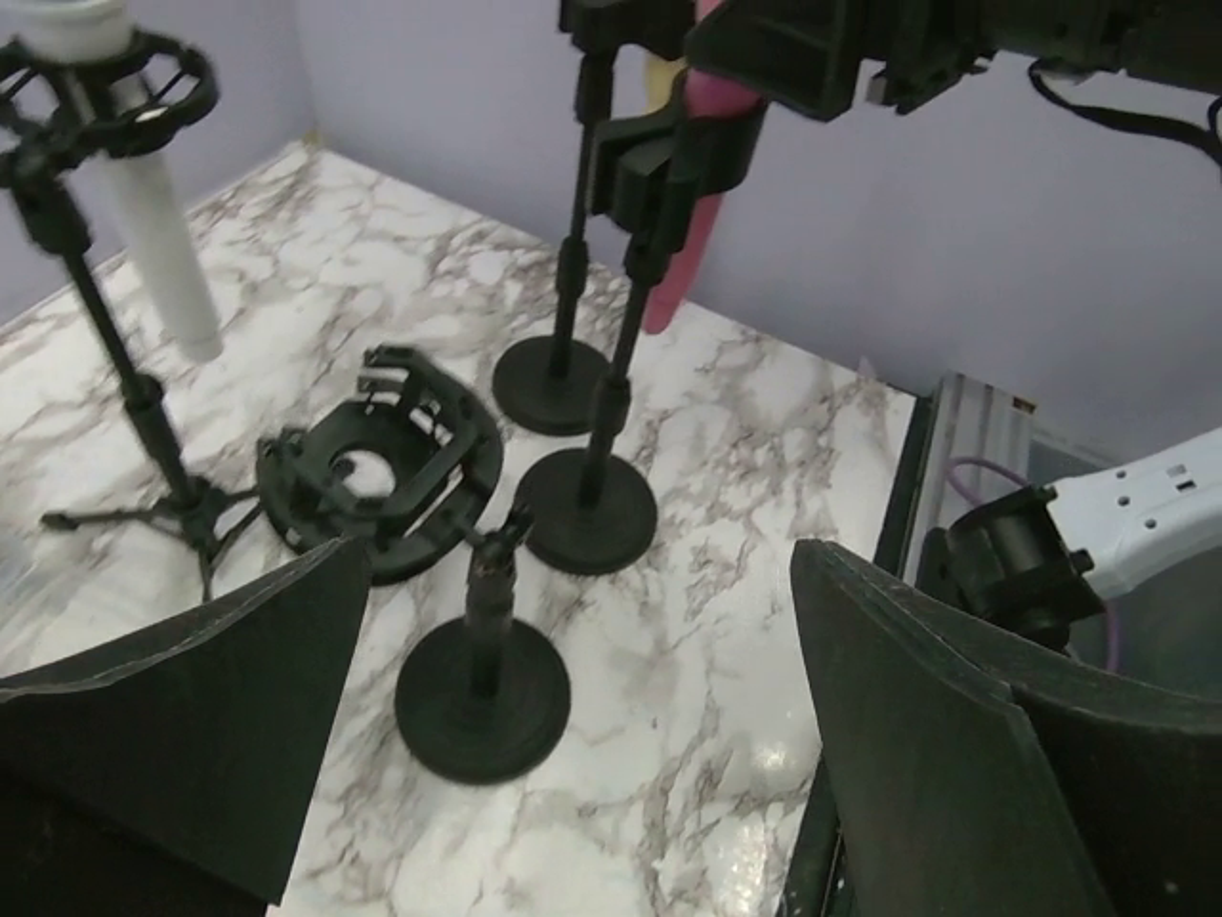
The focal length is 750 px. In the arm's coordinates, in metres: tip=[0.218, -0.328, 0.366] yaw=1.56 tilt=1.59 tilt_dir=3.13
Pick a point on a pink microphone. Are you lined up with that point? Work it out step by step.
Pink microphone: at (711, 96)
Spot straight below the gripper: (513, 910)
Error right in the picture ≈ 0.049 m
Error up in the picture ≈ 0.246 m
Picture right, in the arm's axes = (cos(yaw), sin(yaw)) = (cos(1.56), sin(1.56)) = (0.011, 1.000)
Picture up, in the arm's axes = (-sin(yaw), cos(yaw)) = (-1.000, 0.011)
Move = error right · picture right + error up · picture up = 0.049 · (0.011, 1.000) + 0.246 · (-1.000, 0.011) = (-0.245, 0.052) m
Goal = tip + move = (0.218, -0.328) + (-0.245, 0.052) = (-0.027, -0.276) m
Distance to move = √((-0.245)² + 0.052²) = 0.250 m
Lined up (within 0.02 m)? 0.250 ≥ 0.02, so no
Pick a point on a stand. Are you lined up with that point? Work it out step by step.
Stand: at (482, 696)
Spot straight below the gripper: (513, 910)
Error right in the picture ≈ -0.029 m
Error up in the picture ≈ 0.110 m
Picture right, in the arm's axes = (cos(yaw), sin(yaw)) = (cos(1.56), sin(1.56)) = (0.011, 1.000)
Picture up, in the arm's axes = (-sin(yaw), cos(yaw)) = (-1.000, 0.011)
Move = error right · picture right + error up · picture up = -0.029 · (0.011, 1.000) + 0.110 · (-1.000, 0.011) = (-0.110, -0.028) m
Goal = tip + move = (0.218, -0.328) + (-0.110, -0.028) = (0.108, -0.356) m
Distance to move = √((-0.110)² + (-0.028)²) = 0.114 m
Lined up (within 0.02 m)? 0.114 ≥ 0.02, so no
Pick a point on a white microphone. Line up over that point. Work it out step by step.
White microphone: at (62, 29)
Spot straight below the gripper: (513, 910)
Error right in the picture ≈ -0.219 m
Error up in the picture ≈ 0.251 m
Picture right, in the arm's axes = (cos(yaw), sin(yaw)) = (cos(1.56), sin(1.56)) = (0.011, 1.000)
Picture up, in the arm's axes = (-sin(yaw), cos(yaw)) = (-1.000, 0.011)
Move = error right · picture right + error up · picture up = -0.219 · (0.011, 1.000) + 0.251 · (-1.000, 0.011) = (-0.253, -0.216) m
Goal = tip + move = (0.218, -0.328) + (-0.253, -0.216) = (-0.035, -0.544) m
Distance to move = √((-0.253)² + (-0.216)²) = 0.333 m
Lined up before the move (within 0.02 m)? 0.333 ≥ 0.02, so no
